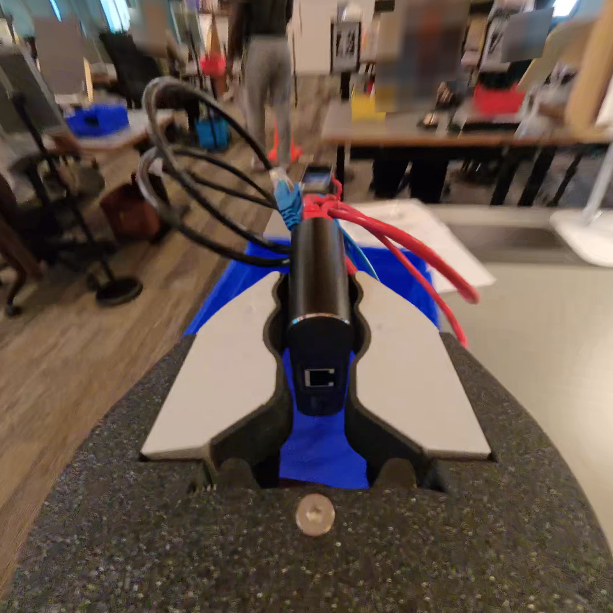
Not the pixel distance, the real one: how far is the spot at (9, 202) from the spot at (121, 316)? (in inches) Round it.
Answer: My estimate is 27 in.
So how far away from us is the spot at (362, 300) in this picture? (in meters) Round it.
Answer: It's about 0.11 m away.
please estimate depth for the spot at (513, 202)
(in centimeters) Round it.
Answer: The depth is 227 cm.
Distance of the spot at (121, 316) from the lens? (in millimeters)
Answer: Approximately 1757 mm.
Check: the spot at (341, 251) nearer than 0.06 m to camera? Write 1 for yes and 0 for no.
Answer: 0
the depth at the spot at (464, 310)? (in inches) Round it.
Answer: It's roughly 16 in from the lens.
